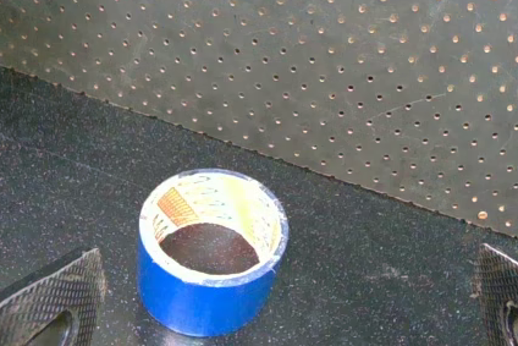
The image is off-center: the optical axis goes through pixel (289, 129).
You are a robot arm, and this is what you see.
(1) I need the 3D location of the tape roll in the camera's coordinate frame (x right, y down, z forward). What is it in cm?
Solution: (-4.6, 9.3, 21.3)
